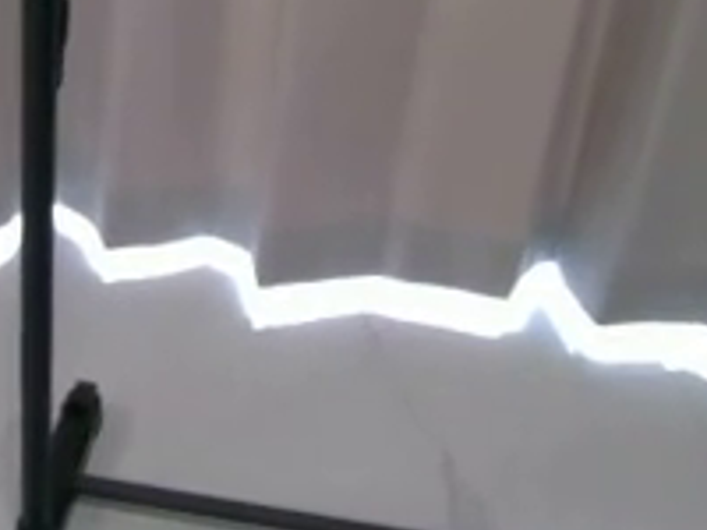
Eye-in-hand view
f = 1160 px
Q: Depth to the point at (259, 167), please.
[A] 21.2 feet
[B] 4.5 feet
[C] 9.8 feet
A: [B]
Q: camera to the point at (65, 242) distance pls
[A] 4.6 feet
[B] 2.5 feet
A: [A]
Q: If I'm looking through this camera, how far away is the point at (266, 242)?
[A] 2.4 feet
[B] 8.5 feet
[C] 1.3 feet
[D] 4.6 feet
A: [D]
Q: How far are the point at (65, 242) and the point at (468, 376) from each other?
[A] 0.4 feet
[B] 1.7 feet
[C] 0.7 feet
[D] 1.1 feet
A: [B]
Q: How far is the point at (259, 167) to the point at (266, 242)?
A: 0.3 feet
